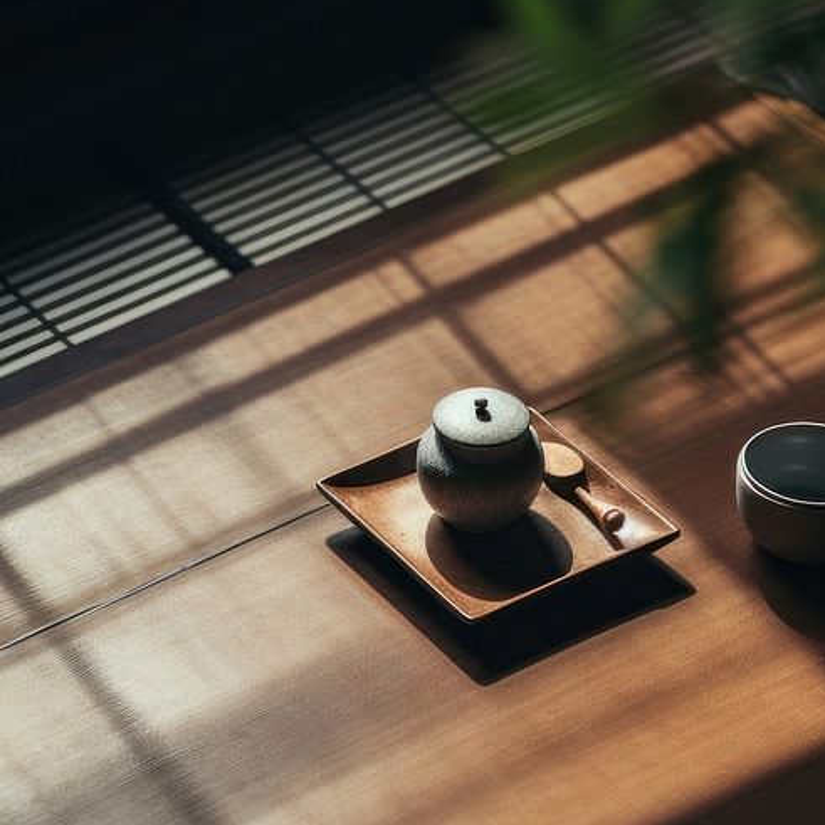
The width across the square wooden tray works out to 0.13 meters.
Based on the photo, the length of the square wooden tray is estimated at 0.21 meters.
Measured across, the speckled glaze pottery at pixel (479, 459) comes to 0.08 meters.
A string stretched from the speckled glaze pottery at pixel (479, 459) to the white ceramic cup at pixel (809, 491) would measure 0.21 meters.
